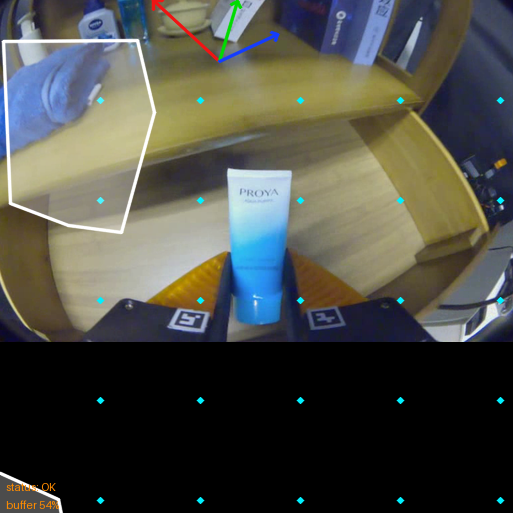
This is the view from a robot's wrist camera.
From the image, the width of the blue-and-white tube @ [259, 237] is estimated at 3.3 cm.
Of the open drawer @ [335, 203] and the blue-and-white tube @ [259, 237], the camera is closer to the blue-and-white tube.
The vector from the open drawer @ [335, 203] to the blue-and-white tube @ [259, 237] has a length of 14.9 cm.
